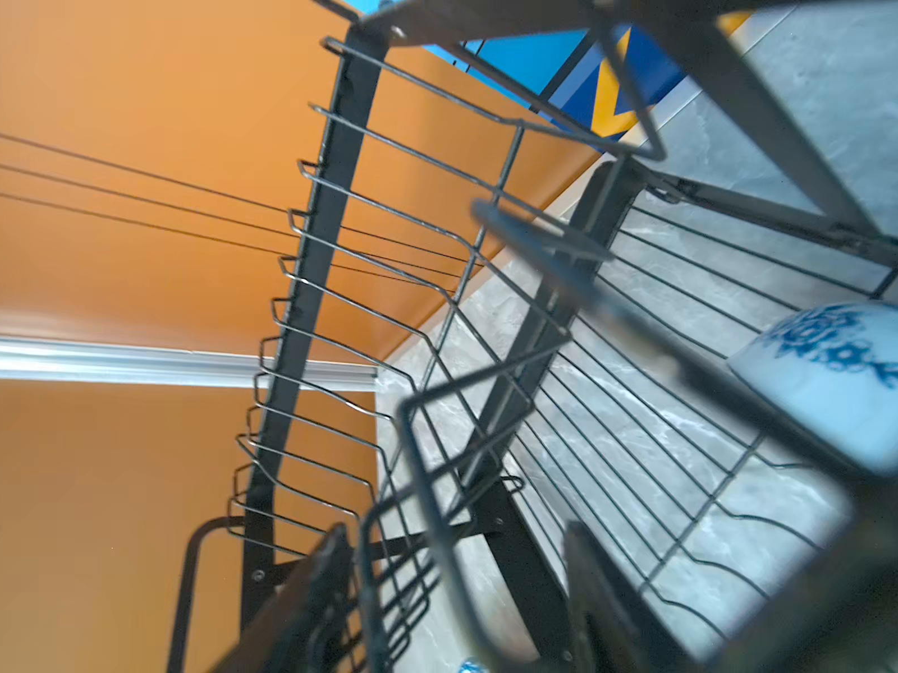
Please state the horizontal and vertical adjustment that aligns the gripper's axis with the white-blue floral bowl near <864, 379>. 4.6 in right / 1.0 in up.
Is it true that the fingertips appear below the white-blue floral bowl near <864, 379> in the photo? Yes.
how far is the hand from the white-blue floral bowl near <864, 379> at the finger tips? About 4.9 in.
